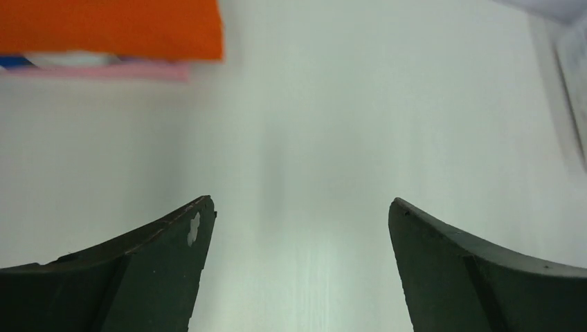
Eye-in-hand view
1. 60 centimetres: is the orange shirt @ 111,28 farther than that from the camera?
no
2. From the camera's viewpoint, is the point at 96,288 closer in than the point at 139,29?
yes
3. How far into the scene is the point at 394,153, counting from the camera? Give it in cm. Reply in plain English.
The camera is 42.1 centimetres from the point at 394,153.
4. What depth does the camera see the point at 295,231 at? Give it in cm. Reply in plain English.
Estimated at 35.7 centimetres.
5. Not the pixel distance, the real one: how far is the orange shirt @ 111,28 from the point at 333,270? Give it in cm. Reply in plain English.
Roughly 34.8 centimetres.
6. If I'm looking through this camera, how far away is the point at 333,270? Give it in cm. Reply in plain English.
I'd estimate 36.3 centimetres.
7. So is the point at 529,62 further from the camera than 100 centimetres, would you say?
no
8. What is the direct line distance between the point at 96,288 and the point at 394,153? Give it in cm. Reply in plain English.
I'd say 40.2 centimetres.
